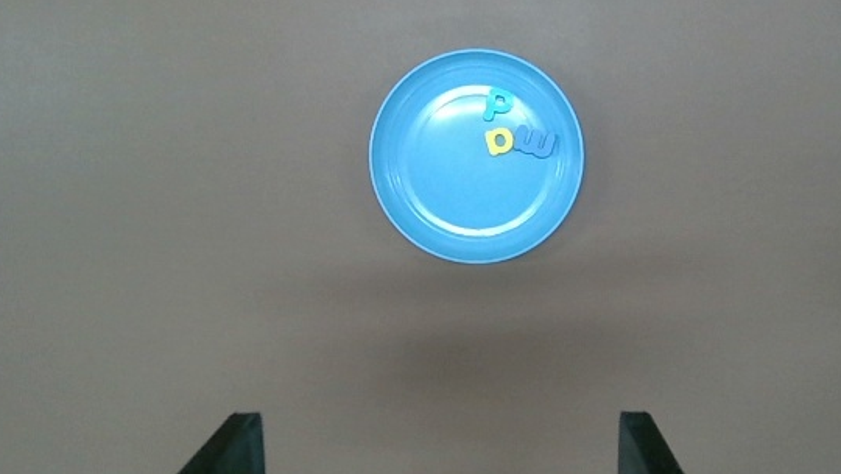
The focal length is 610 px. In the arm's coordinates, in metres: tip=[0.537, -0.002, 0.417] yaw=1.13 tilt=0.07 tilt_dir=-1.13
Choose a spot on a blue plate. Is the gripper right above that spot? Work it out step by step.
Blue plate: at (430, 208)
Going straight down, the gripper lands at: (490, 200)
Offset right in the image: about -0.057 m
Offset up in the image: about -0.006 m
Image right, in the arm's axes = (cos(yaw), sin(yaw)) = (cos(1.13), sin(1.13)) = (0.427, 0.904)
Image up, in the arm's axes = (-sin(yaw), cos(yaw)) = (-0.904, 0.427)
Move = offset right * image right + offset up * image up = -0.057 * (0.427, 0.904) + (-0.006) * (-0.904, 0.427) = (-0.019, -0.054) m
Goal = tip + move = (0.537, -0.002) + (-0.019, -0.054) = (0.518, -0.056) m
Length of the move = sqrt((-0.019)^2 + (-0.054)^2) = 0.057 m
Lined up (within 0.02 m)? 0.057 >= 0.02, so no
